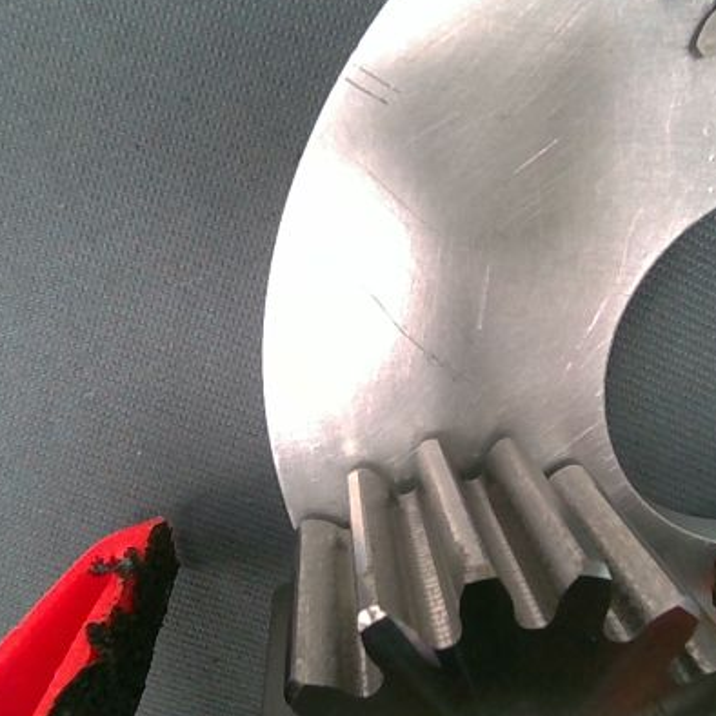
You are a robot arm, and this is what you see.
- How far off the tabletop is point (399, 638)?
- Approximately 1.6 inches.
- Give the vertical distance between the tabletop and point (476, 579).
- Approximately 1.6 inches.
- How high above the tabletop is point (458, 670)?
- Approximately 1.6 inches.
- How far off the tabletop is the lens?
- Approximately 3.8 inches.
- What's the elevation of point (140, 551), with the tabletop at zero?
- Approximately 0.7 inches.
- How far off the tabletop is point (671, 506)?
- Approximately 0.0 inches.
